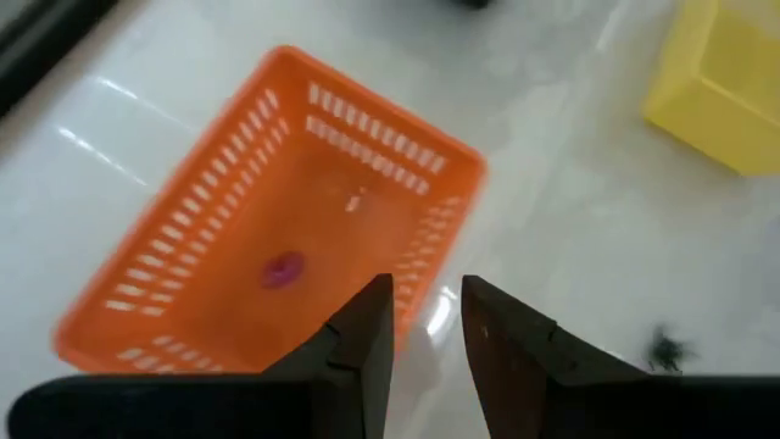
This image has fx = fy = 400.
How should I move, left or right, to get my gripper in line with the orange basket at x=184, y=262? Left.
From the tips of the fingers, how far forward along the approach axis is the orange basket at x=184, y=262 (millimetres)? About 65 millimetres.
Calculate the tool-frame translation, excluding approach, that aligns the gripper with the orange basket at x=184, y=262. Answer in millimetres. 105 millimetres to the left, then 22 millimetres down.
